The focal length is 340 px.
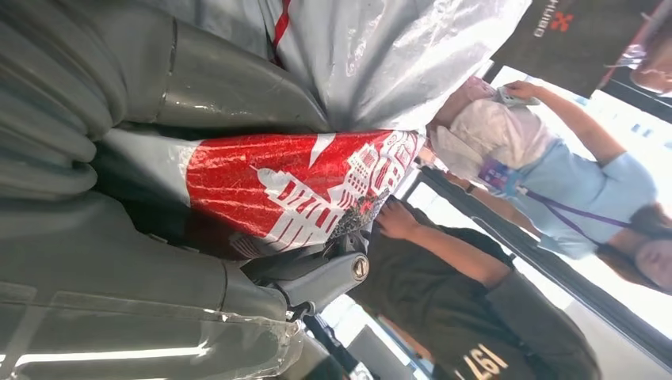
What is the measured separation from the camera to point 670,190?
1.92 meters

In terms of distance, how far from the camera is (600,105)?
2.10 meters

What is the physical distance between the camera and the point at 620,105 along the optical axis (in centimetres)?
205.0

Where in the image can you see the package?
(381,55)

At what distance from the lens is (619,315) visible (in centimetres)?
199.3

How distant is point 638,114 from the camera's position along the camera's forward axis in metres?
2.01

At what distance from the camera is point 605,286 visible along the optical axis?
80.00 inches

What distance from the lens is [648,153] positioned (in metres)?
1.98

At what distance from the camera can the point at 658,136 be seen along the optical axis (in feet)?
6.43
